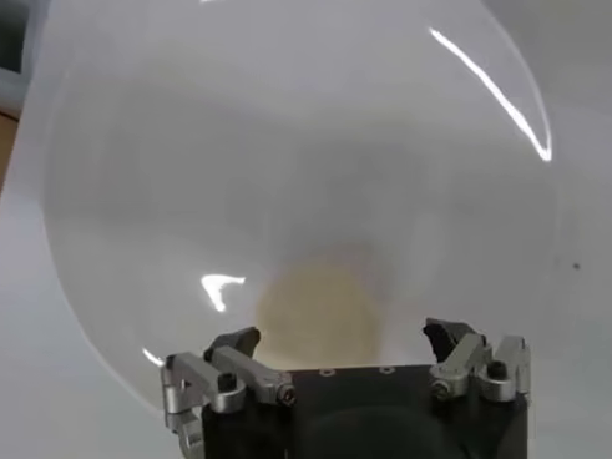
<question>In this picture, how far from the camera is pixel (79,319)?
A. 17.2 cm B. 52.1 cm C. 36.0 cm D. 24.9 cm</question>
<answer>D. 24.9 cm</answer>
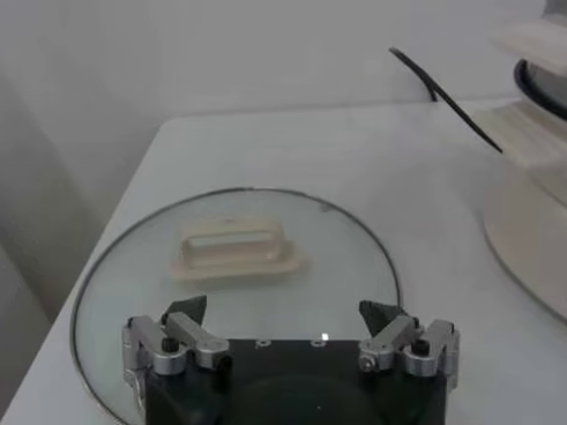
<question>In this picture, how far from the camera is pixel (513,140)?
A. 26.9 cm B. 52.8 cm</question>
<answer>A. 26.9 cm</answer>
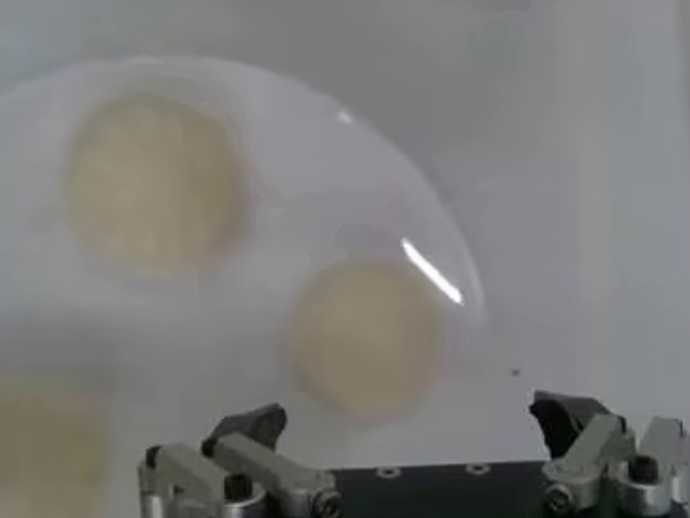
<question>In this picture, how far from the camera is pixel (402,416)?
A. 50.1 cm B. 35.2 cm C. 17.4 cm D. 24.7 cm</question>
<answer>B. 35.2 cm</answer>
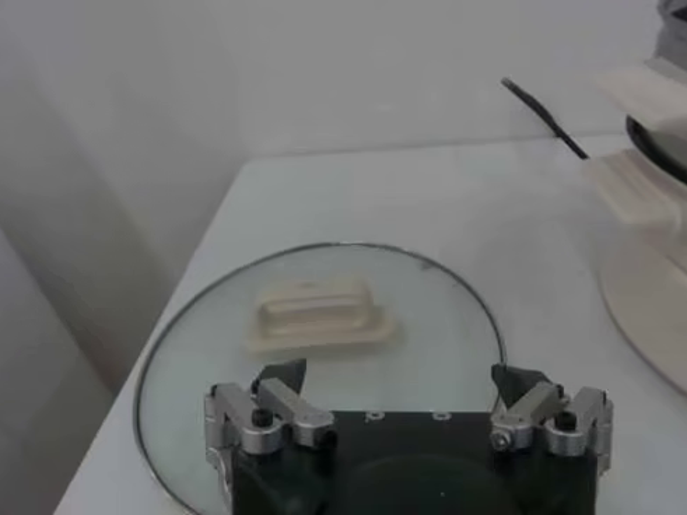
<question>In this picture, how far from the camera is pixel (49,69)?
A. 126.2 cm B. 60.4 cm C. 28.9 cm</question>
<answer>B. 60.4 cm</answer>
